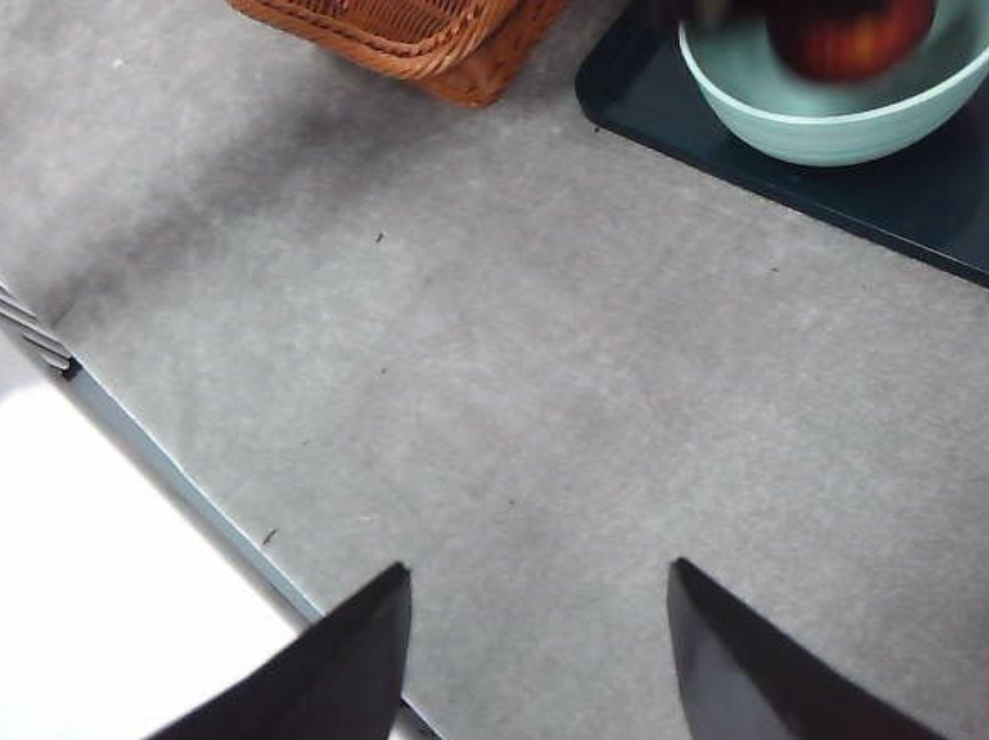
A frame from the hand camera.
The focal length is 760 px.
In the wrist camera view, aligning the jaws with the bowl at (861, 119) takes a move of 11 cm right and 7 cm up.
